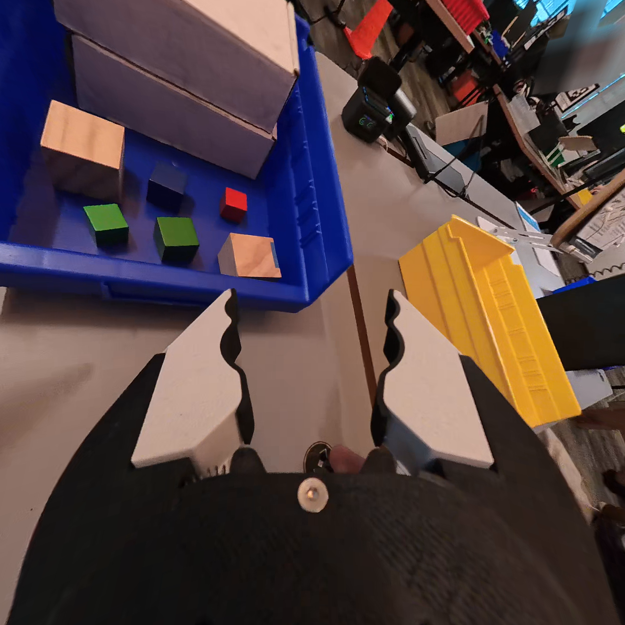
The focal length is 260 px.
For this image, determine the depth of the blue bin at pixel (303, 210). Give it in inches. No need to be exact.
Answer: Around 9 inches.
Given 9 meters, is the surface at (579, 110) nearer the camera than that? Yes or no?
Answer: Yes.
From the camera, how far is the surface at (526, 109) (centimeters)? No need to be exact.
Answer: It's 236 centimeters away.
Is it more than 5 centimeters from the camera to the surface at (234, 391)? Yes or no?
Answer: Yes.
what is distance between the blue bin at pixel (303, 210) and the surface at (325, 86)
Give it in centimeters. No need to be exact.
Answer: My estimate is 40 centimeters.
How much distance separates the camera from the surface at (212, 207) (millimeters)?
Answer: Roughly 256 millimeters.
